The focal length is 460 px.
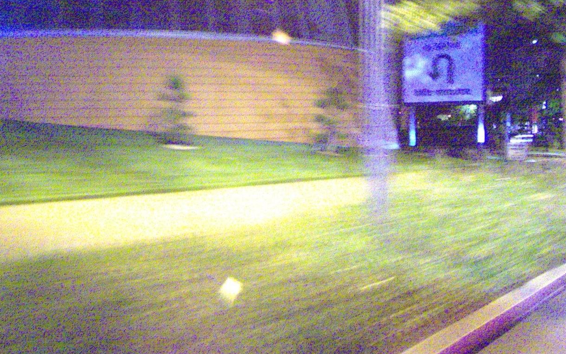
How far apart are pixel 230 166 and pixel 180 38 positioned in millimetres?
7932

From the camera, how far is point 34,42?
16.2 metres

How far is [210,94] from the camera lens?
1766 centimetres

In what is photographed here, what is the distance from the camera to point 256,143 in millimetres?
16011

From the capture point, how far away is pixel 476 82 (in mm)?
21425

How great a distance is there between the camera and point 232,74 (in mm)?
18125

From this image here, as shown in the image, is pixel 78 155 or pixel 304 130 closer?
pixel 78 155

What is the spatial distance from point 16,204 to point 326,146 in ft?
40.0

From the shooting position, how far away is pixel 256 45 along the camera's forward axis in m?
18.8

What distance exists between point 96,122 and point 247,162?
23.0 feet

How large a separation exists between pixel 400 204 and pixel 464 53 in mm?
17439

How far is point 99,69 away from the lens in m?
16.5

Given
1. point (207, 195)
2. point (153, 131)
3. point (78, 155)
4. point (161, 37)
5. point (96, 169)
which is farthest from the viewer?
point (161, 37)

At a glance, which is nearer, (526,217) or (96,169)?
(526,217)

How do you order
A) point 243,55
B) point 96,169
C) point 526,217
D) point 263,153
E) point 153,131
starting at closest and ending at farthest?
point 526,217, point 96,169, point 263,153, point 153,131, point 243,55

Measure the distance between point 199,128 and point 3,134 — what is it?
275 inches

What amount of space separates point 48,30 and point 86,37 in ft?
4.94

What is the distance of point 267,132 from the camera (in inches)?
728

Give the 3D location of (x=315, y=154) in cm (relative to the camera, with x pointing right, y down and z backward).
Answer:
(105, -73, -1539)

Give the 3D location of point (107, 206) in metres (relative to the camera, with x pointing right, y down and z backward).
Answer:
(-2.73, 0.45, -7.02)

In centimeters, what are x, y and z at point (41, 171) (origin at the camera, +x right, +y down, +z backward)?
(-483, -8, -887)

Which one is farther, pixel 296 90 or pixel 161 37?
pixel 296 90

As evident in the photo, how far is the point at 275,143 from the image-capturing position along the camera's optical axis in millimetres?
16829
